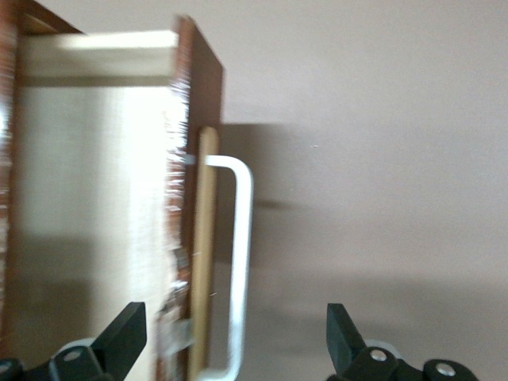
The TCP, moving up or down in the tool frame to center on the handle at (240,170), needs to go 2.9 in up.
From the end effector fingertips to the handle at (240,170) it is 3.7 in.
